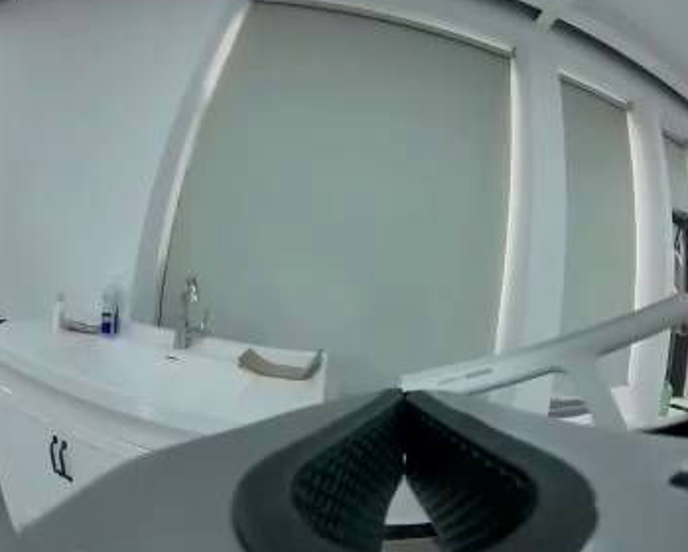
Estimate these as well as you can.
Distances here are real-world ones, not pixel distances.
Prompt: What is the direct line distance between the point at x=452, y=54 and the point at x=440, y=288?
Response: 1.25 meters

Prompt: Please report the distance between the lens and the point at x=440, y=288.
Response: 1.24 meters

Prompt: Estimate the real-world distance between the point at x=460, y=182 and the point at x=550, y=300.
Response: 0.67 meters

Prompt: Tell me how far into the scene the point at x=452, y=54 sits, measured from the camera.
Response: 1.25 meters

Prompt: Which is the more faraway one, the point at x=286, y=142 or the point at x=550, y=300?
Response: the point at x=286, y=142

